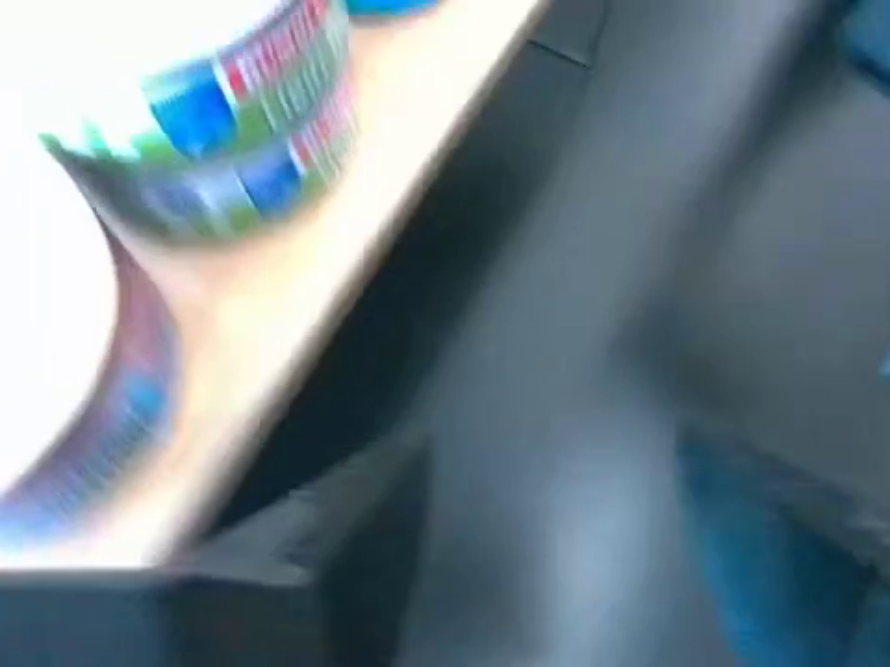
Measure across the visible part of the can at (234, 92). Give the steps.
True size ~ 6.5 cm
Opposite edges: (88, 157), (348, 43)
Size in pixels = sqrt((348 - 88)**2 + (157 - 43)**2) = 284 px
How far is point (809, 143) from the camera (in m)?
0.39
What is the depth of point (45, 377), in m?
0.11
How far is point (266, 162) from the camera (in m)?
0.15
